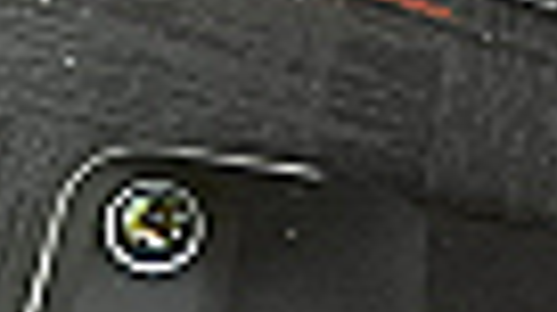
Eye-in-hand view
**Question:** What depth does the camera see the surface at (536,160) at? [centimeters]
**Answer:** 82.1

**Question:** Identify whichever of the surface at (487,275) and the surface at (552,184) lies farther from the camera.
**Answer:** surface at (552,184)

**Question:** checking depth order, the surface at (380,168) or the surface at (126,266) nearer the camera?
**Answer:** surface at (126,266)

